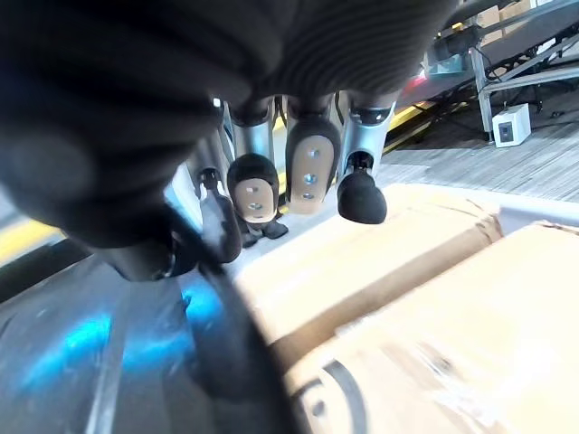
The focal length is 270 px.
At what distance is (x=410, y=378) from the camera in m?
0.135

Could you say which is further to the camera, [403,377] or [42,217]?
[403,377]

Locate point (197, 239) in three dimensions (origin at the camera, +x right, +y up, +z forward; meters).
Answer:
(-0.027, -0.004, 0.089)

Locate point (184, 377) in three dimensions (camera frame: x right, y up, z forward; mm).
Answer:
(-65, -99, 183)

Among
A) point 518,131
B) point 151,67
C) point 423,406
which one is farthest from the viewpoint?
point 518,131

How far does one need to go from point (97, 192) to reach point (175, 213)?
26mm

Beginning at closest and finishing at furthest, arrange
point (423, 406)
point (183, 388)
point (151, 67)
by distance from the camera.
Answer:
point (151, 67) < point (423, 406) < point (183, 388)

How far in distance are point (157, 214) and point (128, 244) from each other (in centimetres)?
1.1

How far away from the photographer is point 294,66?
0.210 ft

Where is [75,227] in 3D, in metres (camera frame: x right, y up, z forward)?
(-0.050, 0.000, 0.067)

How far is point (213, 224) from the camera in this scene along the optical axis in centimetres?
9.2

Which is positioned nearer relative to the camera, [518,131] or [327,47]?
[327,47]

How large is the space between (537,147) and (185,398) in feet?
4.844

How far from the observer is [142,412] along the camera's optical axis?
17.2 cm

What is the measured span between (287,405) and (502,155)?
1.422 metres

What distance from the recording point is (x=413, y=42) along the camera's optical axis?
6.5 cm

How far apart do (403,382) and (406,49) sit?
5.52 inches

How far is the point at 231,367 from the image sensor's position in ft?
0.604

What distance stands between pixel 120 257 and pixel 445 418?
13.9 centimetres

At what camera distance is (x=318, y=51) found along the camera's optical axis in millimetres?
62

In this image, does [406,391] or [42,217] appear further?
[406,391]

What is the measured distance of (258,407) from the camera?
0.157 meters

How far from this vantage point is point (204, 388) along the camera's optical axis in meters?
0.172
